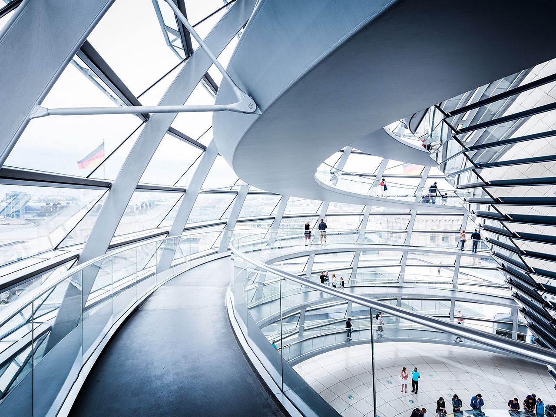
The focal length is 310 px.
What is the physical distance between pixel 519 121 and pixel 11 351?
8616 millimetres

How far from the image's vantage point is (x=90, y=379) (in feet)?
11.4

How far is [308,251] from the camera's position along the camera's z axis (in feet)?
58.7

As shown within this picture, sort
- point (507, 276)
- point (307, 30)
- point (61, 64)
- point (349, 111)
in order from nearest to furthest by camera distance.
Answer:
point (307, 30) < point (349, 111) < point (61, 64) < point (507, 276)

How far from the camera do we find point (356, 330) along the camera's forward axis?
2619 mm

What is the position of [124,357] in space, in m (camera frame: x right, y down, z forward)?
(-1.95, 1.89, 4.03)

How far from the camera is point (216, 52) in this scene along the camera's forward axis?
26.2 feet

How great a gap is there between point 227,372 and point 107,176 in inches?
289

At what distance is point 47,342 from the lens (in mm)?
2791

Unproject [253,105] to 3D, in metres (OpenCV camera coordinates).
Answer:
(-0.30, -1.29, 3.97)

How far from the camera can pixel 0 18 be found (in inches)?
168

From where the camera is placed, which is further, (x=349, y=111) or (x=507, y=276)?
(x=507, y=276)

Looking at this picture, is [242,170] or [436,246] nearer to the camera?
[242,170]

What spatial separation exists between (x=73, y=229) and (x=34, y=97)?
538cm

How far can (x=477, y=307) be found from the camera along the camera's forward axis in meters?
22.6

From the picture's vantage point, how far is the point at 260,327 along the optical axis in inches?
156

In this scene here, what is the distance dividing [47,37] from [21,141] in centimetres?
248

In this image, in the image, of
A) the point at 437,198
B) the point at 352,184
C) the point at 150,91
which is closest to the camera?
the point at 150,91

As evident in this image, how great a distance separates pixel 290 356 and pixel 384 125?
3430 mm

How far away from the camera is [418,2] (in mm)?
2036

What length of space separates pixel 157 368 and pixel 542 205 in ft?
23.5

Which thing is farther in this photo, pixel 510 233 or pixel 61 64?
pixel 510 233

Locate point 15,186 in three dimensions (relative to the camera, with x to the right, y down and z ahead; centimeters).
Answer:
(-532, -44, 650)
